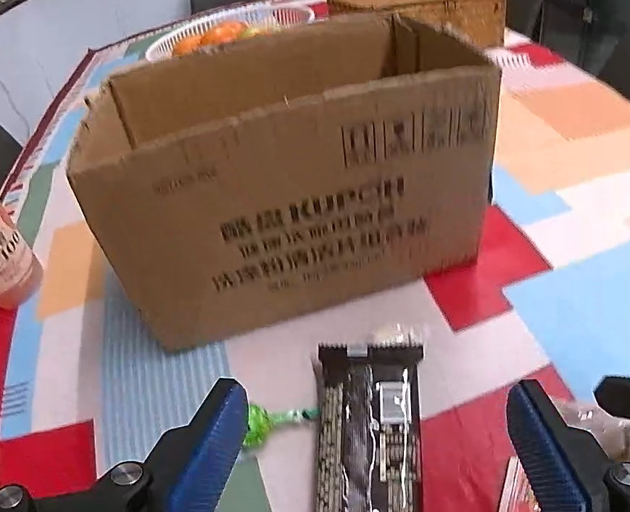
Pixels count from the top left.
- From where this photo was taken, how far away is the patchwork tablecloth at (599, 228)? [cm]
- 31.7 centimeters
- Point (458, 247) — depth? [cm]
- 29.2 centimeters
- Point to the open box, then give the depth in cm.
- (280, 191), 22.5 centimeters
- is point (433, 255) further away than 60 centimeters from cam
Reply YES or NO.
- NO
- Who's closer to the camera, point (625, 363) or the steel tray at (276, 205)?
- No steel tray in view
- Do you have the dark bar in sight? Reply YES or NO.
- YES
